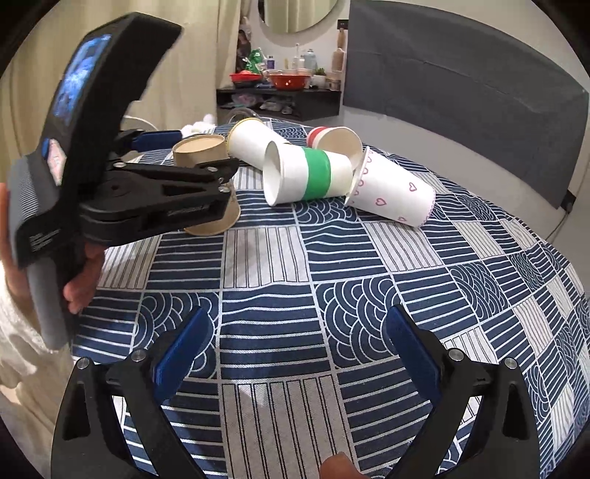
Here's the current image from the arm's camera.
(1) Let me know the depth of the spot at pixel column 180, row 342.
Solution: 3.1 in
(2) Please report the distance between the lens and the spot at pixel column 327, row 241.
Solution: 8.5 in
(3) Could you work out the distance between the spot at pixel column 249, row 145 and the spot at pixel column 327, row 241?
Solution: 7.0 in
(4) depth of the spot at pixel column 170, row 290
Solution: 6.5 in
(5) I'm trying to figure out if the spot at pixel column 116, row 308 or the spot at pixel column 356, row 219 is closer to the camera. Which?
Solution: The spot at pixel column 116, row 308
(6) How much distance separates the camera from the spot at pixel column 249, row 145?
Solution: 11.3 in
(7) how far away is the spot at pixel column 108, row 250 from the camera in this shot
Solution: 7.5 in
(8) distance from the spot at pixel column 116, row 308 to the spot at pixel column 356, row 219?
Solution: 10.2 in
